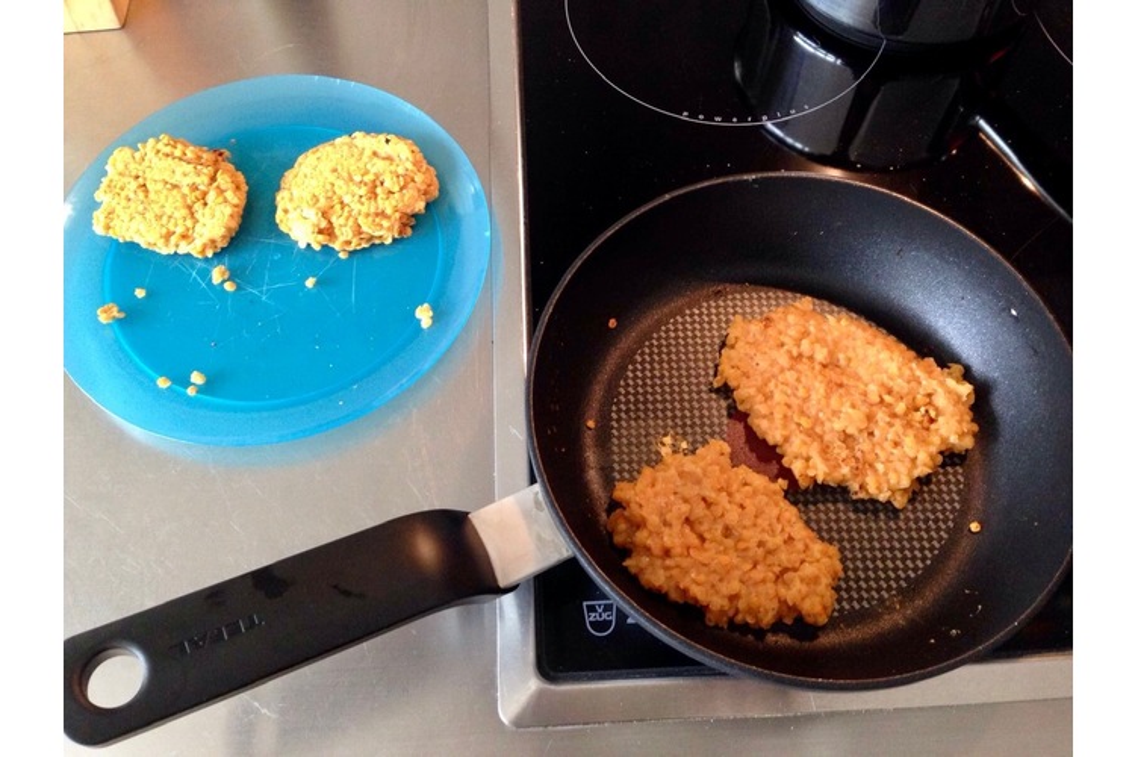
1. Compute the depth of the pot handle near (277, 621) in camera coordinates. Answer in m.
0.425 meters
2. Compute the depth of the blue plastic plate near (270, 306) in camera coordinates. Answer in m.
0.554 meters
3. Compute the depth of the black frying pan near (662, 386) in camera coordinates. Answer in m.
0.556 meters
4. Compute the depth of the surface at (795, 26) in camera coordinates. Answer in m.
0.632 meters
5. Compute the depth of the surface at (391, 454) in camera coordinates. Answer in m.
0.527 meters
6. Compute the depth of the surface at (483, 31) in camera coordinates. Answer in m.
0.638 meters
